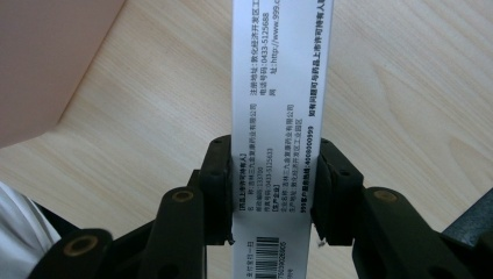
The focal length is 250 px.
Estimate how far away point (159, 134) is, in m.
0.202
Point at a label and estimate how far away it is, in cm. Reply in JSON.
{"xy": [281, 27], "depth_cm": 6.0}
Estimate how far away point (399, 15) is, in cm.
17.4
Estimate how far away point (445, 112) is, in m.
0.190
